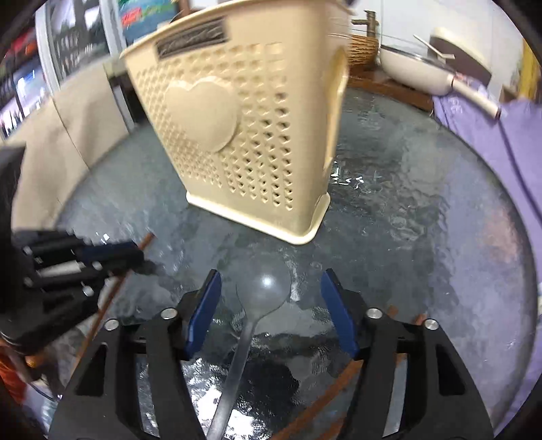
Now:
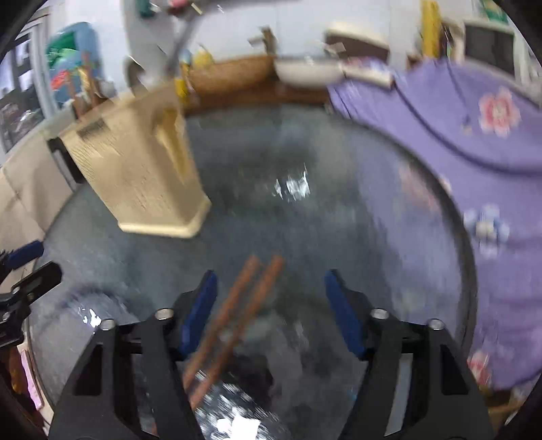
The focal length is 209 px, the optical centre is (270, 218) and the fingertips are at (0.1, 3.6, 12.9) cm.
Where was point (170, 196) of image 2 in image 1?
[305, 186]
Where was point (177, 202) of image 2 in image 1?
[309, 196]
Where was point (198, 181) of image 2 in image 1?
[329, 170]
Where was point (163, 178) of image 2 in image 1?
[311, 155]
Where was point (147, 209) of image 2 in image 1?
[245, 190]
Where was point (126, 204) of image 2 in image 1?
[211, 173]
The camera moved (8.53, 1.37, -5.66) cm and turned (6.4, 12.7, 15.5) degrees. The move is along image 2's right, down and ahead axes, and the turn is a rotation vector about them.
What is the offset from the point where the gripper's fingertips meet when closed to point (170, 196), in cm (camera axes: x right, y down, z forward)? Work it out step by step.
In image 1: (305, 186)
Lens distortion: too large to triangulate
Estimated depth ≈ 18.2 cm
Right of the camera ≈ -9.5 cm
Down from the camera ≈ -2.1 cm
From the fingertips = (right, down, depth) - fingertips = (-9.5, -2.1, 18.2) - (0.1, 3.6, 12.9) = (-9.6, -5.7, 5.3) cm
Is that point where the fingertips would close? no
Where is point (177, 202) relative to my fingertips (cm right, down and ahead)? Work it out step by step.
In image 1: (309, 196)
Lens distortion: too large to triangulate
Estimated depth ≈ 19.2 cm
Right of the camera ≈ -9.2 cm
Down from the camera ≈ -1.6 cm
From the fingertips = (right, down, depth) - fingertips = (-9.2, -1.6, 19.2) - (0.1, 3.6, 12.9) = (-9.3, -5.2, 6.3) cm
Is that point where the fingertips would close? no
